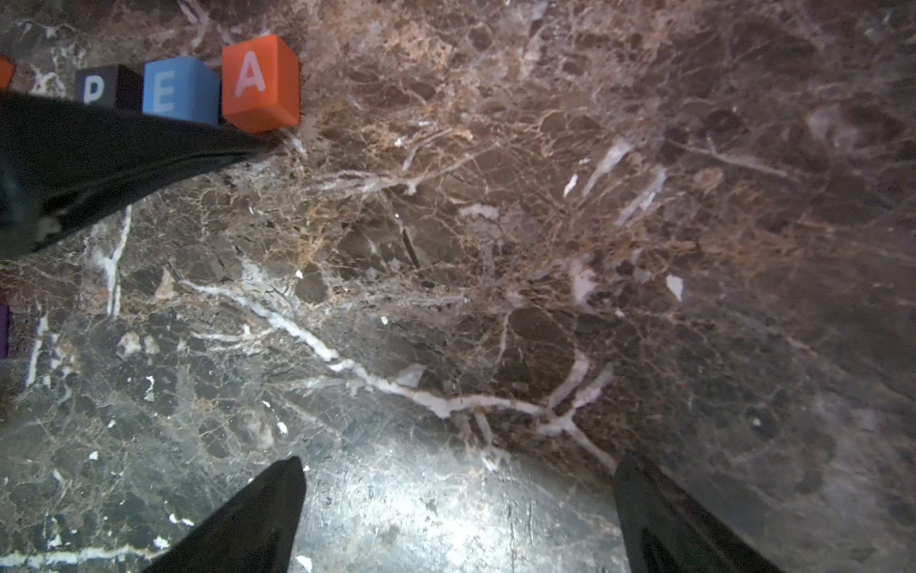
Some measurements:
Is it accurate to tell a viewer of this photo that the cube seen at (109, 86) sits on the left side of the block seen at (259, 62)?

yes

Putting the cube seen at (109, 86) and the block seen at (259, 62) in a lunchbox without changing their sideways order in the image, on which side does the block seen at (259, 62) end up: right or left?

right

